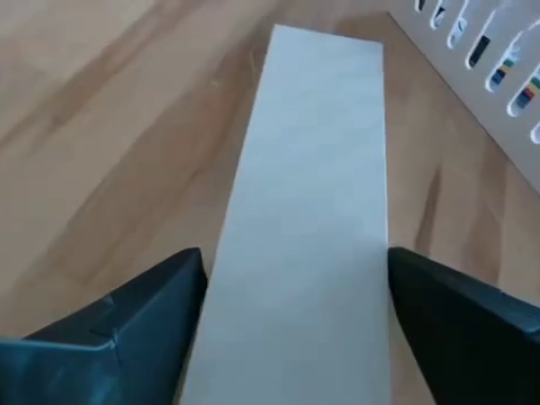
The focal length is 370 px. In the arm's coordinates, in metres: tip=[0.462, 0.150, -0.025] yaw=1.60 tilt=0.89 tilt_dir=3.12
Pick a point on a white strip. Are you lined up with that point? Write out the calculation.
White strip: pixel (291, 343)
Where the gripper would land if lowered straight down: (299, 265)
Error right in the image ≈ -0.005 m
Error up in the image ≈ -0.024 m
Image right, in the arm's axes = (cos(yaw), sin(yaw)) = (cos(1.60), sin(1.60)) = (-0.029, 1.000)
Image up, in the arm's axes = (-sin(yaw), cos(yaw)) = (-1.000, -0.029)
Move = error right · image right + error up · image up = -0.005 · (-0.029, 1.000) + (-0.024) · (-1.000, -0.029) = (0.024, -0.004) m
New position = tip + move = (0.462, 0.150) + (0.024, -0.004) = (0.486, 0.146) m
Length of the move = √(0.024² + (-0.004)²) = 0.024 m
Lined up (within 0.02 m)? 0.024 ≥ 0.02, so no
